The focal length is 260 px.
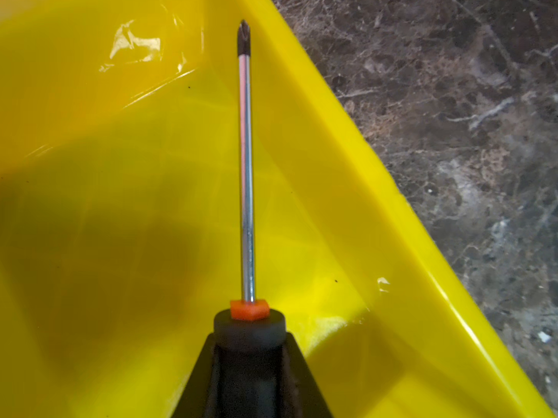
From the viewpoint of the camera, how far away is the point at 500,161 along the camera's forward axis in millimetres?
202

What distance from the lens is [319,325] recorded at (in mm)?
153

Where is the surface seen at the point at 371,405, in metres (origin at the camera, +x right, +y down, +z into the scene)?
(0.050, 0.101, 0.152)

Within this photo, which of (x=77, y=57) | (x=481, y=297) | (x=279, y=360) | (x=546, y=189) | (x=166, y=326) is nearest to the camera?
(x=279, y=360)

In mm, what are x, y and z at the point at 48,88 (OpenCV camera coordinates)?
(-110, -54, 111)

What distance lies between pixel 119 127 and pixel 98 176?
0.097 ft

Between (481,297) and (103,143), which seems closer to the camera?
(103,143)

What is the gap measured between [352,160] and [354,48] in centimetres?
14.4

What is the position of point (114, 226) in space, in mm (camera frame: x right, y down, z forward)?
(-93, 9, 137)

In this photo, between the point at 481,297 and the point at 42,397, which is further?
the point at 481,297

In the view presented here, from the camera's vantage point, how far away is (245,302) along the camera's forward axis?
0.300 feet

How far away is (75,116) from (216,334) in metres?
0.135

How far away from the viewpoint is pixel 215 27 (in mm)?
121

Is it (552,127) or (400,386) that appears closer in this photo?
(400,386)

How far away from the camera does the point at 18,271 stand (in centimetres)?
12.3

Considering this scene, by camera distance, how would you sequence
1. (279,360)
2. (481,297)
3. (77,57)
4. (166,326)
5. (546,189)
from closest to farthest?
(279,360) < (77,57) < (166,326) < (481,297) < (546,189)

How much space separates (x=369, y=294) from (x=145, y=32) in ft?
0.554

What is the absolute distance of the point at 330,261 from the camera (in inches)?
6.24

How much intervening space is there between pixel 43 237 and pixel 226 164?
106 mm

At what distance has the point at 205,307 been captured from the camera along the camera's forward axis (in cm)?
14.2

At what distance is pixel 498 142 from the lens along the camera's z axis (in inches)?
8.03

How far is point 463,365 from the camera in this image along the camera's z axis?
0.098 m

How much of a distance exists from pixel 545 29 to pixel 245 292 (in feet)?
1.023
